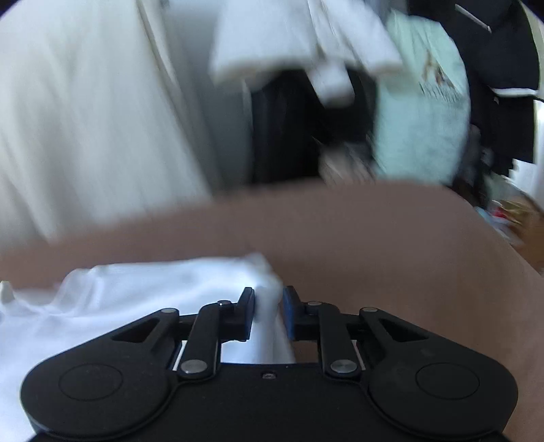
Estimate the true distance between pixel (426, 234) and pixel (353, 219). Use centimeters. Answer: 10.4 centimeters
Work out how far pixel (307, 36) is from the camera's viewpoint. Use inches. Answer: 17.8 inches
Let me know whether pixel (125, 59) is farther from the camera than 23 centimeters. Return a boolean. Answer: True
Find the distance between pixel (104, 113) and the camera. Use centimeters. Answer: 48.0 centimeters
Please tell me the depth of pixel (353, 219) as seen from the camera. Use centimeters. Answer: 33.0 centimeters
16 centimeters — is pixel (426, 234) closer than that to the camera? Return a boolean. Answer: False
